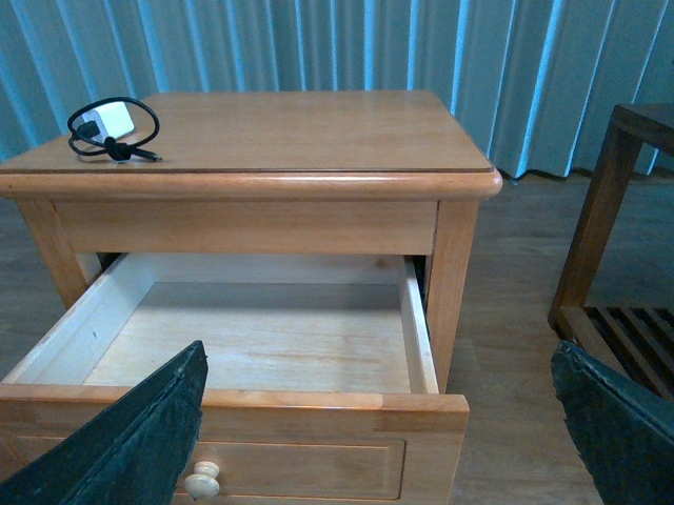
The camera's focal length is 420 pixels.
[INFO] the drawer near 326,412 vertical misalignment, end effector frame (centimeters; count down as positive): 15.7
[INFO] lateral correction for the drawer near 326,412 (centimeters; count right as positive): -1.6
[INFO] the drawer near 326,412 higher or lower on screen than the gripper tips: lower
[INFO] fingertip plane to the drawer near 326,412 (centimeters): 11.2
